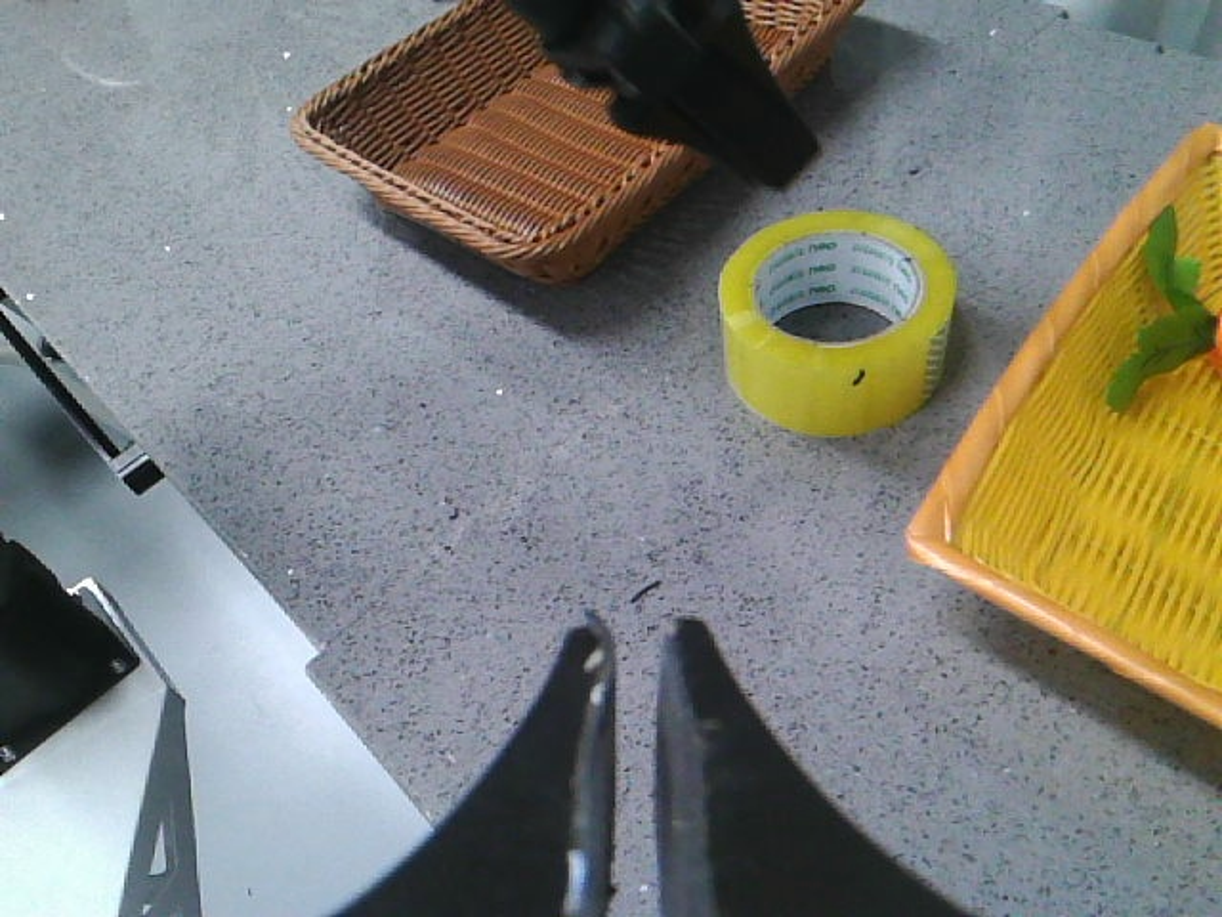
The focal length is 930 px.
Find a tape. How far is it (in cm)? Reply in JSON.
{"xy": [875, 262], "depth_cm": 48.3}
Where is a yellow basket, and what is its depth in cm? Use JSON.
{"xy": [1075, 511], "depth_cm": 39.4}
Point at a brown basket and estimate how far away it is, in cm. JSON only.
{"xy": [464, 132], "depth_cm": 66.2}
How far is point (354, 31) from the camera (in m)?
0.801
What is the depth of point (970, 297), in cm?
49.9
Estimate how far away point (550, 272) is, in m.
0.523
